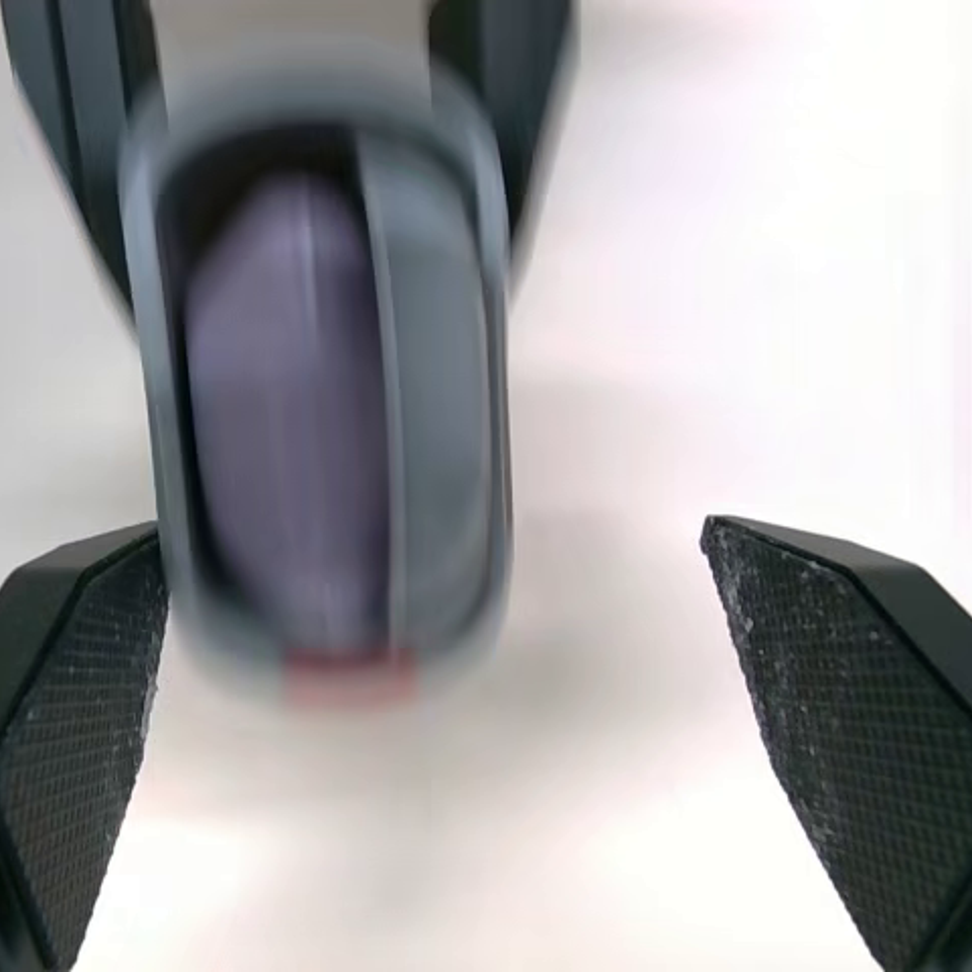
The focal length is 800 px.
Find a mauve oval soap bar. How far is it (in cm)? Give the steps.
Location: (282, 325)
Edges: (271, 178), (307, 649)
Apparent size = sqrt((307 - 271)**2 + (649 - 178)**2) = 472 px
Real size ~ 4.7 cm
Distance from the camera = focal length * real size / apparent size = 800 * 4.7 / 472 = 8.0 cm
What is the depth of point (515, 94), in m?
0.10
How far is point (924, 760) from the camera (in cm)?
6.4
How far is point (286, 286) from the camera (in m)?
0.08
